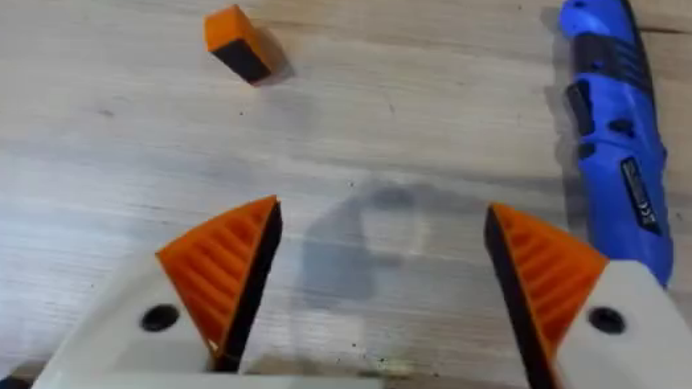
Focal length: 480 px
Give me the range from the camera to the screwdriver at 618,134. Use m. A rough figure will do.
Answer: 0.30
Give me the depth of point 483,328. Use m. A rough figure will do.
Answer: 0.34
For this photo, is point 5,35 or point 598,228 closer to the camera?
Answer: point 598,228
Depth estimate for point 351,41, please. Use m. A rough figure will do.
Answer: 0.34
